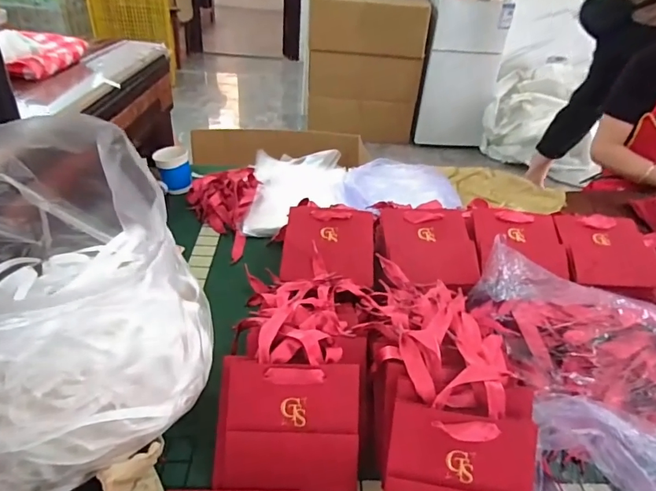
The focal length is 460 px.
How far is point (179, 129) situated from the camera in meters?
2.218

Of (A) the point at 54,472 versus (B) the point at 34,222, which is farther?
(B) the point at 34,222

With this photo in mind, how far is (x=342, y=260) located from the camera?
0.710 meters

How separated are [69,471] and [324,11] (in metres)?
2.187

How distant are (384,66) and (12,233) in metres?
2.109

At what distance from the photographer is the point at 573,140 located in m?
1.819

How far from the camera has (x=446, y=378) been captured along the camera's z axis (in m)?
0.472

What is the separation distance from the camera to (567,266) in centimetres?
71.6

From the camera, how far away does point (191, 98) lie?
261.4 centimetres

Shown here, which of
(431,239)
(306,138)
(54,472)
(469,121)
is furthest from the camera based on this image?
(469,121)

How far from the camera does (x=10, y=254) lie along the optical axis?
0.479 meters

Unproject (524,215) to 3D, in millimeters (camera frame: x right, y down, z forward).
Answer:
(332, -51, 770)

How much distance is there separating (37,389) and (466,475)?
15.53 inches

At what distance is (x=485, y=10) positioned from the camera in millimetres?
2134

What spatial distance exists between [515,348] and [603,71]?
1.448 meters

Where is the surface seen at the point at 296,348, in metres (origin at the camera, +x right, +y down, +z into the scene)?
(-0.034, 0.112, 0.498)

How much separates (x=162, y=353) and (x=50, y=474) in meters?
0.136

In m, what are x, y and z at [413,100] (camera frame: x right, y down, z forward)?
(0.446, -0.752, 2.363)

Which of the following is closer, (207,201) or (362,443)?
(362,443)

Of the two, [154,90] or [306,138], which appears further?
[306,138]

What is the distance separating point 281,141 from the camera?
1.409 m

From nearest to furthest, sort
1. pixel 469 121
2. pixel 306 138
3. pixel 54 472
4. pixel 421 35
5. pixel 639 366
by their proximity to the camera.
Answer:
1. pixel 54 472
2. pixel 639 366
3. pixel 306 138
4. pixel 421 35
5. pixel 469 121

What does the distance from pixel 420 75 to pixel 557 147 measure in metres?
0.779
